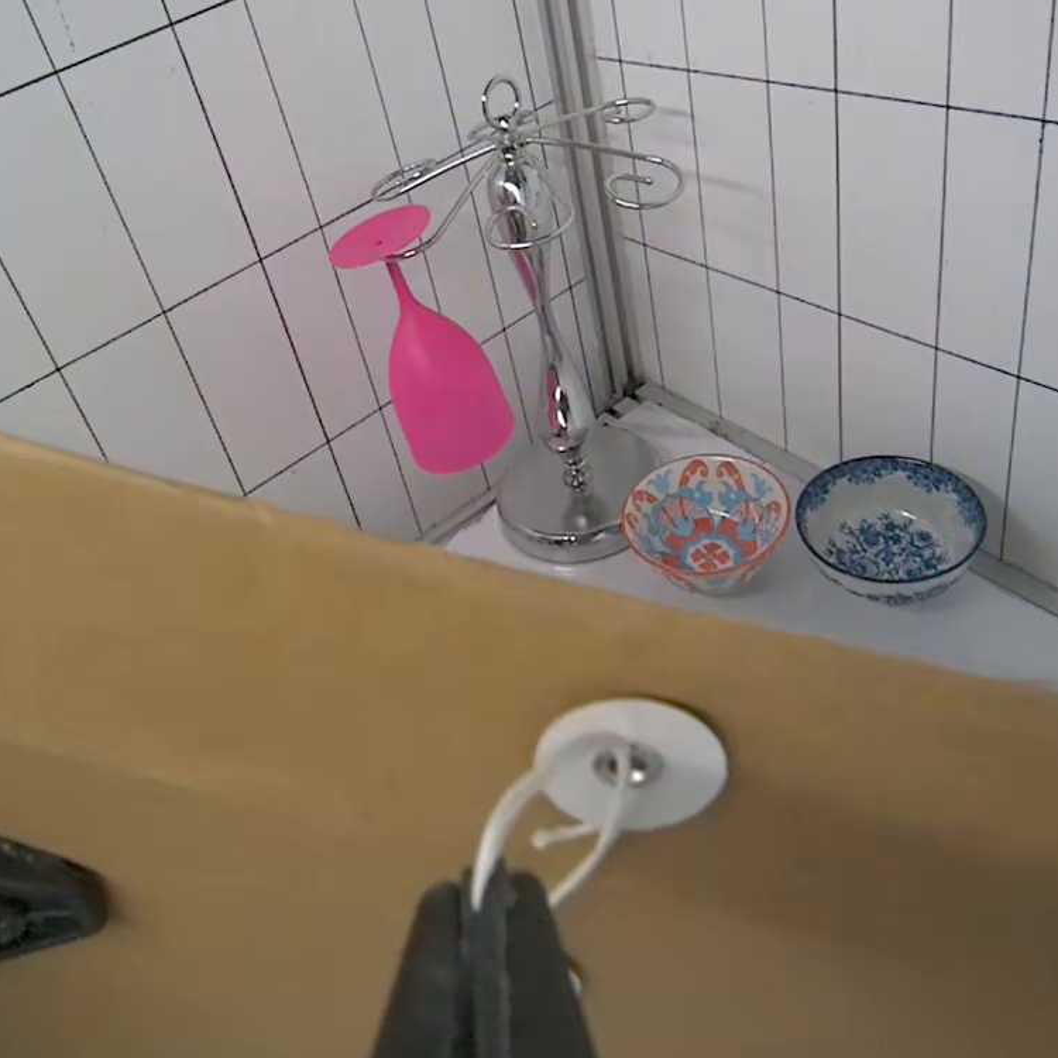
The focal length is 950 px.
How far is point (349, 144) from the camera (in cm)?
74.1
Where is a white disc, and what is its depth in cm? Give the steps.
Position in the image: (679, 756)
Edges: (536, 765), (728, 765)
Size in pixels = 728 - 536 = 192 px
True size ≈ 2.4 cm
Distance from the camera = focal length * true size / size in pixels = 950 * 2.4 / 192 = 11.9 cm
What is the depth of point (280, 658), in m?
0.126
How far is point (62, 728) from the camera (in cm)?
14.6
